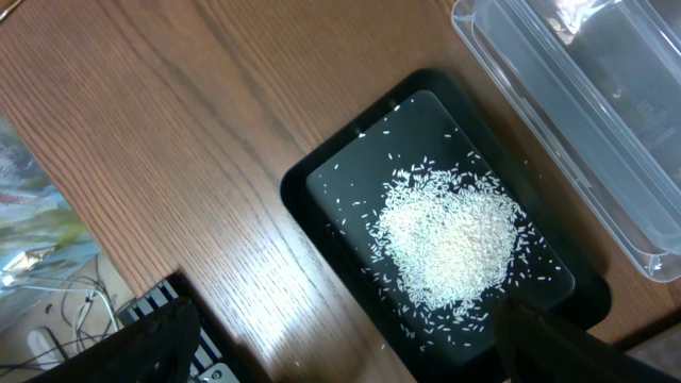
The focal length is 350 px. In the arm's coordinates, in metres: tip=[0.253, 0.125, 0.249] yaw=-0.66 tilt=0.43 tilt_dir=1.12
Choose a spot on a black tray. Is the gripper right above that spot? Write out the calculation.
Black tray: at (421, 122)
Where the gripper would land: (366, 214)
Error right in the picture: about 0.054 m
Error up in the picture: about 0.092 m
Picture right, in the arm's axes = (cos(yaw), sin(yaw)) = (cos(-0.66), sin(-0.66)) = (0.790, -0.613)
Picture up, in the arm's axes = (-sin(yaw), cos(yaw)) = (0.613, 0.790)
Move = error right * picture right + error up * picture up = 0.054 * (0.790, -0.613) + 0.092 * (0.613, 0.790) = (0.099, 0.040) m
New position = tip + move = (0.253, 0.125) + (0.099, 0.040) = (0.352, 0.165) m
Distance to move = sqrt(0.099^2 + 0.040^2) = 0.107 m
Lined up (within 0.02 m)? 0.107 >= 0.02, so no
